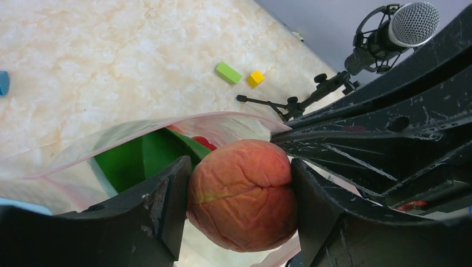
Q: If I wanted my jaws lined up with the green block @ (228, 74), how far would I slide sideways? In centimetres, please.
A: 2.5 centimetres left, roughly.
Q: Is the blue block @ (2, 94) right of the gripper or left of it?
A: Left.
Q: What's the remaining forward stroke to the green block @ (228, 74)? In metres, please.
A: About 0.342 metres, forward only.
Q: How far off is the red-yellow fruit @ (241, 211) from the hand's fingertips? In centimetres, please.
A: Close to 3.8 centimetres.
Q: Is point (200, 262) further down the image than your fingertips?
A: Yes.
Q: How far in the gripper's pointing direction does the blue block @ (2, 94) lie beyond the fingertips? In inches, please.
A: Around 8.0 inches forward.
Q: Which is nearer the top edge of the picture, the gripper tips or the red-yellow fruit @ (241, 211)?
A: The gripper tips are nearer the top of the picture than the red-yellow fruit @ (241, 211).
